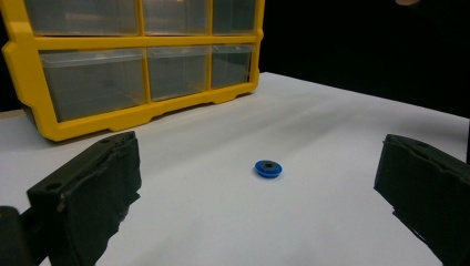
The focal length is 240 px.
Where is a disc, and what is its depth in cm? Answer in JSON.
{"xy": [268, 167], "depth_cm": 26.0}
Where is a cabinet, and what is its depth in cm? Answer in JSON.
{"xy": [71, 128], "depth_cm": 28.2}
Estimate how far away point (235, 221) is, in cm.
19.7
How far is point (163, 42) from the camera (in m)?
0.34
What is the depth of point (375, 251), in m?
0.18
